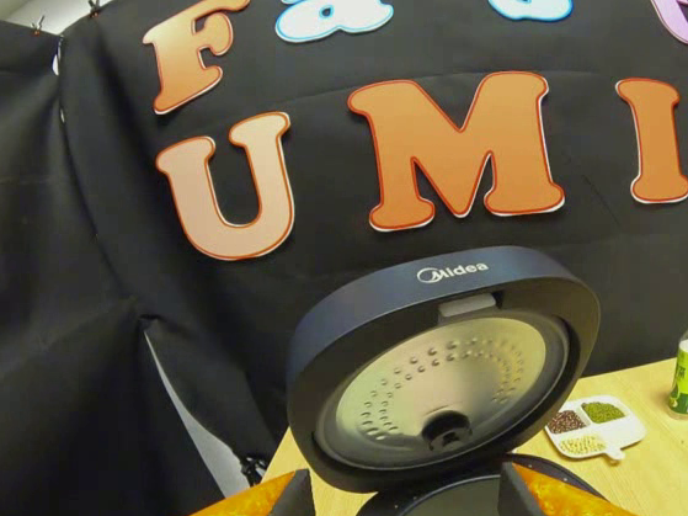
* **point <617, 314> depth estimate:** 0.64m.
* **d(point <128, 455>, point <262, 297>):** 0.52m.
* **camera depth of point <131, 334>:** 0.84m.
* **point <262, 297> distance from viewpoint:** 0.83m.
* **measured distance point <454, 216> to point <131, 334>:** 0.79m.
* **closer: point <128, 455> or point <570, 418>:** Point <570, 418>.
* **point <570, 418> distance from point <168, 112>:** 1.07m.
